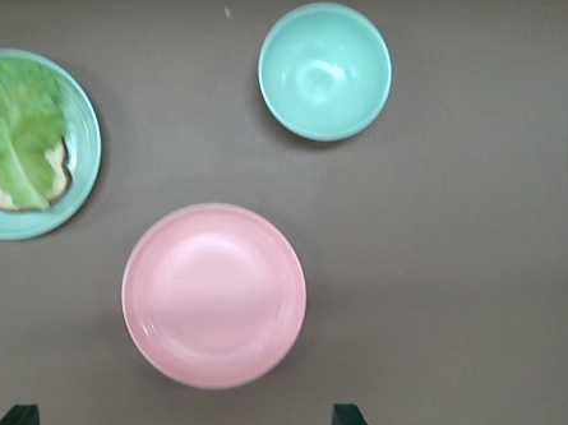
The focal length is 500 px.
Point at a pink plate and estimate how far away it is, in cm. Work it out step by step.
Pixel: (212, 294)
Edge pixels: (214, 204), (214, 388)
Apparent size = 388 - 204 = 184 px
True size: about 20.1 cm
Depth = focal length * true size / apparent size = 500 * 20.1 / 184 = 54.6 cm
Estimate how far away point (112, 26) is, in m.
0.55
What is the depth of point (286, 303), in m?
0.55
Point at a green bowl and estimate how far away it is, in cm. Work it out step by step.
Pixel: (326, 70)
Edge pixels: (325, 3), (325, 139)
Apparent size = 139 - 3 = 136 px
True size: about 13.9 cm
Depth = focal length * true size / apparent size = 500 * 13.9 / 136 = 51.1 cm
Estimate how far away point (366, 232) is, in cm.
55.7
